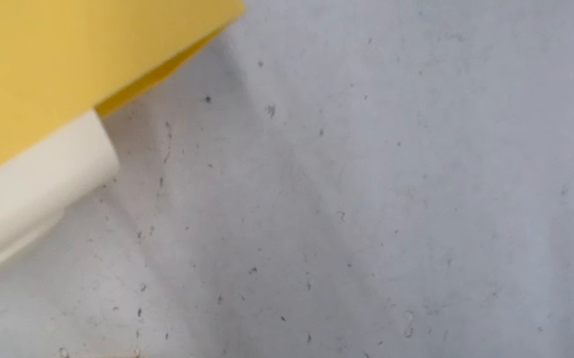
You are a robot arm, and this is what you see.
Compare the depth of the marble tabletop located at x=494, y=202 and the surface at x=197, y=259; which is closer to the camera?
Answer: surface at x=197, y=259
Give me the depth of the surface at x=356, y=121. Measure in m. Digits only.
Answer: 0.160
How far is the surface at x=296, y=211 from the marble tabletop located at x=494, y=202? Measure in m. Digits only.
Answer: 0.078
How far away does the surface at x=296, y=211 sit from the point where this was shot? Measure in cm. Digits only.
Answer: 14.8
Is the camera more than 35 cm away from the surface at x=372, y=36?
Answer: no
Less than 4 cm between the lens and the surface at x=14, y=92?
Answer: no
